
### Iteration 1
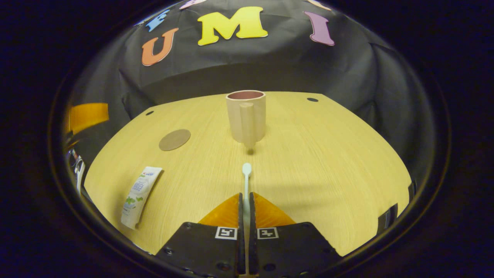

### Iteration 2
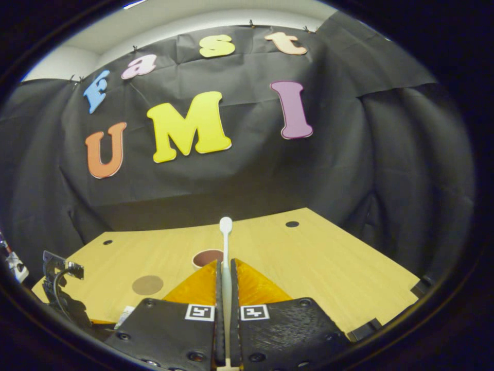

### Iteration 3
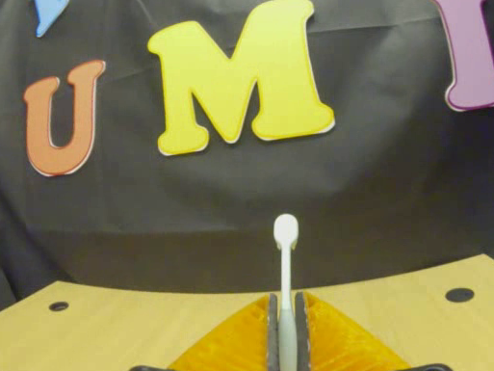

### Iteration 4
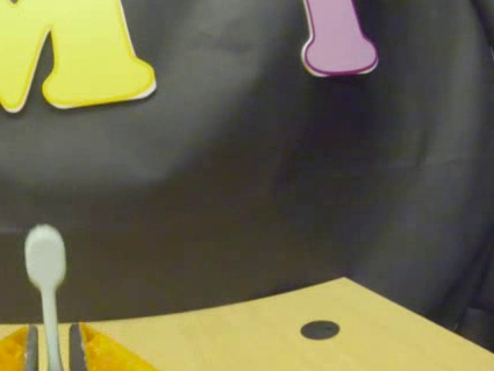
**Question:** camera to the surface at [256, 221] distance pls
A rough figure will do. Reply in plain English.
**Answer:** Depth: 55 centimeters.

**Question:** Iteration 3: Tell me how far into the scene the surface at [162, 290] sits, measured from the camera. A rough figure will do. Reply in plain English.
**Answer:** 67 centimeters from the camera.

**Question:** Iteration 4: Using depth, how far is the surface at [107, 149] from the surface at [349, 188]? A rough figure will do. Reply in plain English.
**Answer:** Around 38 centimeters.

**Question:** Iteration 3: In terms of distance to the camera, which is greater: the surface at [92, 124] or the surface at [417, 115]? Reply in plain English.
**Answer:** The surface at [92, 124] sits farther back.

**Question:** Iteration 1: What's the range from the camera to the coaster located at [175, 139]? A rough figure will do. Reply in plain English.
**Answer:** Roughly 29 centimeters.

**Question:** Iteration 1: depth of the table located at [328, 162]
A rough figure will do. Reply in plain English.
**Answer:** The camera is 20 centimeters from the table located at [328, 162].

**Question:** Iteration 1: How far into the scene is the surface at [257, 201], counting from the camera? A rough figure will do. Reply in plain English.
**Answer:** About 12 centimeters.

